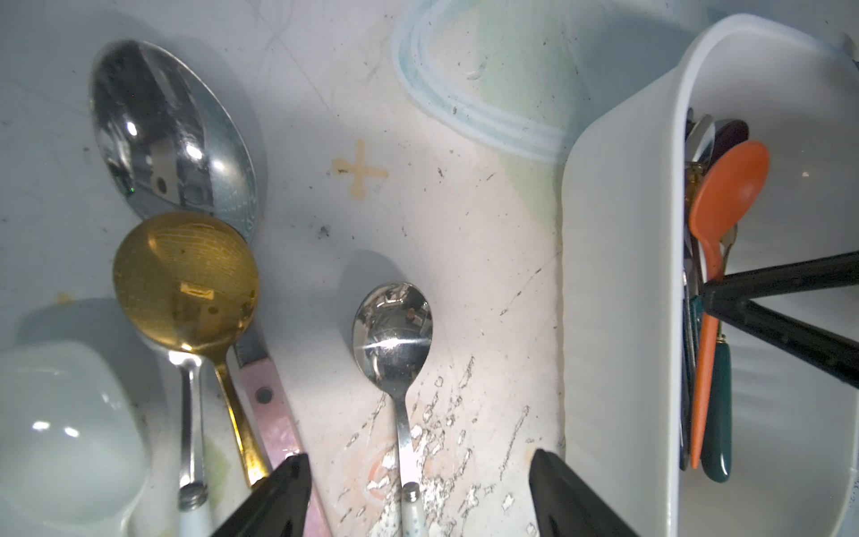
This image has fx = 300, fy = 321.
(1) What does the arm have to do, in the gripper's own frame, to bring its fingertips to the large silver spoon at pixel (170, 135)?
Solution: left 7.5 cm, up 8.4 cm, forward 3.6 cm
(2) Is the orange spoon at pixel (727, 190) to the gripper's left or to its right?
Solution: right
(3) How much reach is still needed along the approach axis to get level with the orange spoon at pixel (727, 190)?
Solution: approximately 8.3 cm
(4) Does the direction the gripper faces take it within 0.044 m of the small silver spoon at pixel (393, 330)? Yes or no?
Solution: yes
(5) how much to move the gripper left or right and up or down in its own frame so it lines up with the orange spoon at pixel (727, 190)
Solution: right 14.5 cm, up 5.9 cm
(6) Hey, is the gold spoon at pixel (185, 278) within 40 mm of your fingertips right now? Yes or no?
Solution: no
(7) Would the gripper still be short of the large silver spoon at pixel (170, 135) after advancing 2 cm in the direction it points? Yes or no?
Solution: yes
